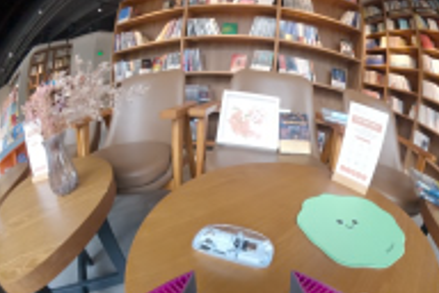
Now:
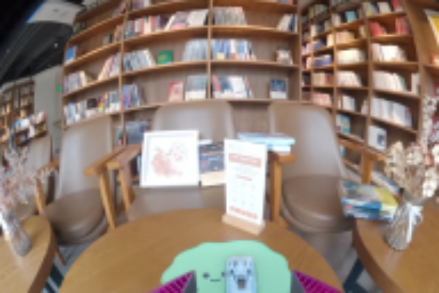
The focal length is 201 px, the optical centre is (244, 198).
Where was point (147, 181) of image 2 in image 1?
[223, 138]
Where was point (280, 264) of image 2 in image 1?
[390, 221]
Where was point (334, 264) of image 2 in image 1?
hidden
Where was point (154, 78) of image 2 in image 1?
[216, 48]
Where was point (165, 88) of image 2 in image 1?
[227, 58]
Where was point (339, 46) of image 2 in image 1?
[392, 50]
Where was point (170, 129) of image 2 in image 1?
[250, 92]
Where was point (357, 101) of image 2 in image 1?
[406, 105]
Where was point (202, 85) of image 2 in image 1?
[268, 61]
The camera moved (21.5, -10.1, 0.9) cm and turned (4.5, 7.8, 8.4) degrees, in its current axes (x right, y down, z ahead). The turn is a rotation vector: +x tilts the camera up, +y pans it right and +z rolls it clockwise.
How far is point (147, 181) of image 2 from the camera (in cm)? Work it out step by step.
Same point in image 1: (223, 138)
Lens distortion: too large to triangulate
Estimated depth ≈ 89.7 cm
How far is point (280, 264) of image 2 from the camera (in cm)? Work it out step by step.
Same point in image 1: (390, 221)
Lens distortion: too large to triangulate
Estimated depth ≈ 39.7 cm
